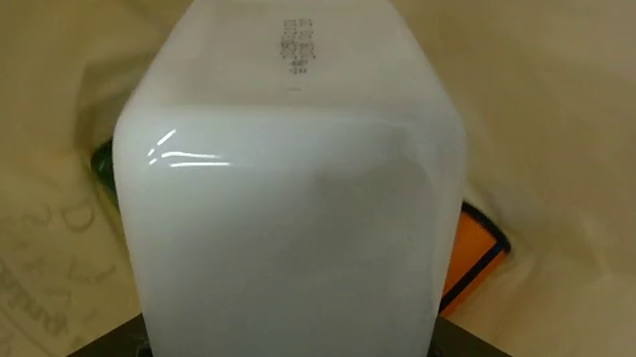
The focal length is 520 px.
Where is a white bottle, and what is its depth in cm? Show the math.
Pixel: (290, 263)
Edges: (130, 257), (448, 257)
Span in the image = 448 - 130 = 318 px
Actual span ≈ 4.2 cm
Depth = focal length · actual span / span in the image = 520 · 4.2 / 318 = 6.9 cm
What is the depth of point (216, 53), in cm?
7.3
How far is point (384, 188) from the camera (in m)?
0.061
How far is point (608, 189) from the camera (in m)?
0.239
